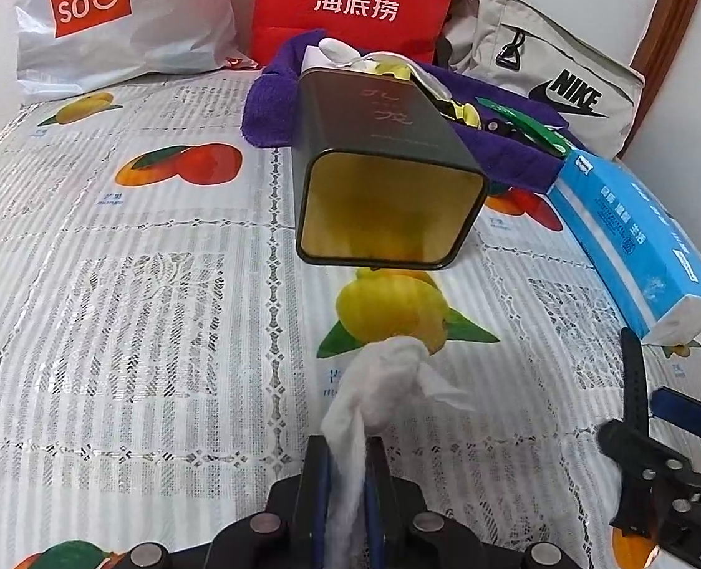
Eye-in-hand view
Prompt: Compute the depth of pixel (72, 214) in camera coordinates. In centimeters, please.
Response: 17.7cm

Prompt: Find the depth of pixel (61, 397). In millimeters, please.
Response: 109mm

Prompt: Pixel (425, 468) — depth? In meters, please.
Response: 0.123m

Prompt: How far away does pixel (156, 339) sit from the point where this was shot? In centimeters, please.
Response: 13.6cm

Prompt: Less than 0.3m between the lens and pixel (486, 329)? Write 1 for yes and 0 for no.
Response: 1

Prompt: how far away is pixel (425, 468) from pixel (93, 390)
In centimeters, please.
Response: 12.7cm

